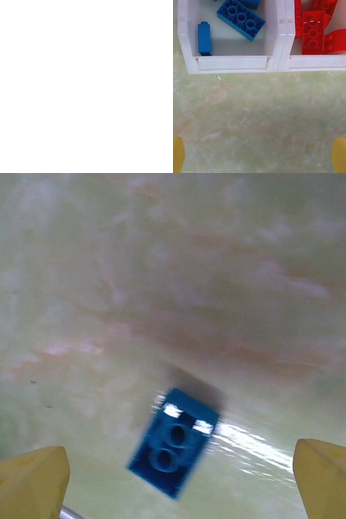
Of the spot at [243, 90] and the containers near [241, 63], the one with the larger depth is the spot at [243, 90].
Of the spot at [196, 22] and the spot at [270, 94], the one with the larger depth is the spot at [270, 94].
Of the spot at [339, 87] and the spot at [182, 103], the one with the larger depth is the spot at [339, 87].
The spot at [260, 52] appears at a camera distance of two hundred eighty-four millimetres.
From where the picture was taken, the spot at [256, 115] is about two hundred eighty-six millimetres away.
Between the spot at [243, 90] and the containers near [241, 63], the distance is fifty-five millimetres.
